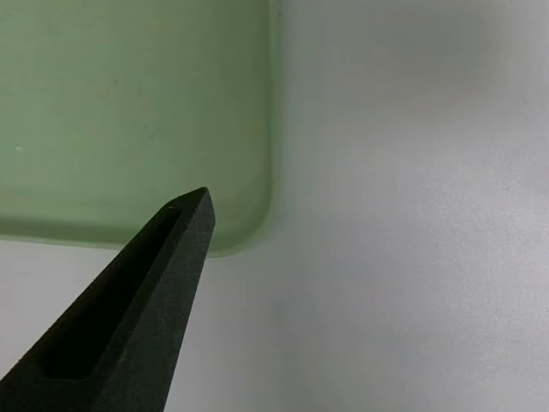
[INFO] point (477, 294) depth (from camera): 9.4 inches
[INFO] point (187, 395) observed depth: 11.8 inches
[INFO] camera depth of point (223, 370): 11.4 inches
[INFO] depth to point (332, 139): 9.4 inches
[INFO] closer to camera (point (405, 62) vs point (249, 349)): Point (405, 62)
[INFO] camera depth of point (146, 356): 3.8 inches
